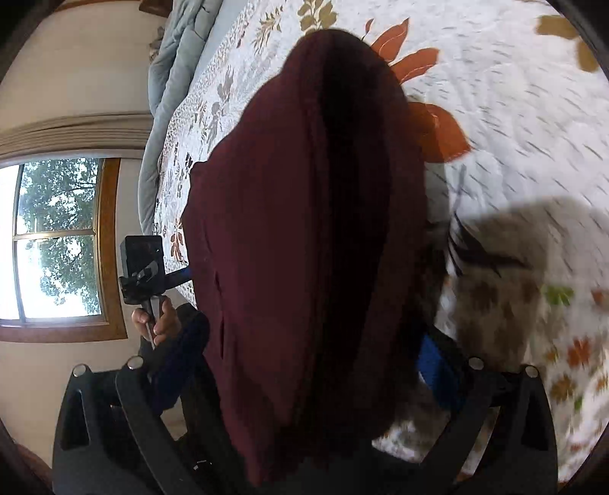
### Does the spot at pixel [150, 175] sit beyond the 2 m mark from the camera? Answer yes or no.
no

### Does the spot at pixel [241, 55] sit beyond the 0.1 m mark from the camera? Answer yes or no.
yes

### Does the spot at pixel [150, 120] sit beyond the 0.8 m mark from the camera? Answer yes or no.
yes

### Does the grey-blue blanket seen at [171, 76] sit beyond the 2 m mark from the camera? Answer yes or no.
no

### Does the spot at pixel [443, 158] sit beyond the 0.04 m mark from the camera? Answer yes or no.
yes

